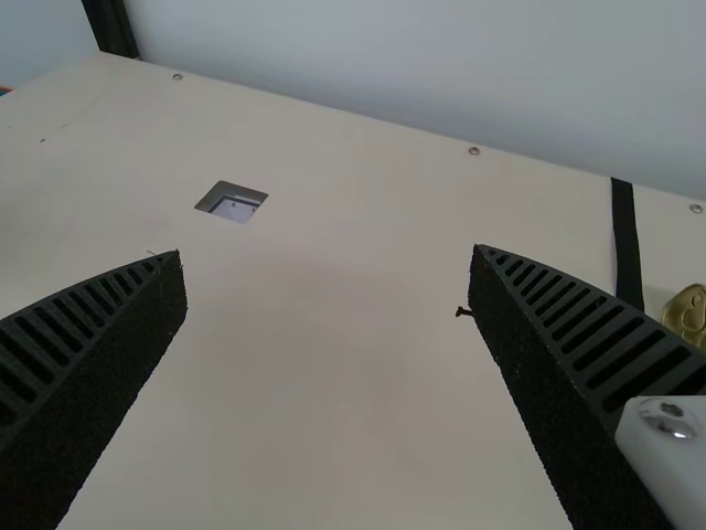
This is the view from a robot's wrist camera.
[INFO] viewer distance to the spot at pixel (563, 139): 55.3 cm
[INFO] Euclidean the spot at pixel (399, 183)–the spot at pixel (331, 124): 14.5 cm
[INFO] the spot at pixel (374, 441) vs the spot at pixel (331, 124) nearer camera: the spot at pixel (374, 441)
[INFO] sensor-to-spot at pixel (635, 129) distance: 51.6 cm
[INFO] the spot at pixel (108, 500) range from camera: 27.3 cm
[INFO] distance camera to the spot at pixel (185, 222): 43.9 cm
